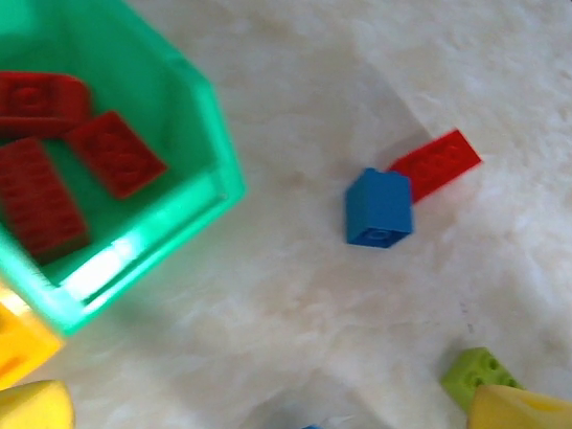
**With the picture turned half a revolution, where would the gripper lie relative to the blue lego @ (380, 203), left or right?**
Right.

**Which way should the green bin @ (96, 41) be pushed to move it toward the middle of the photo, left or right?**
Right.

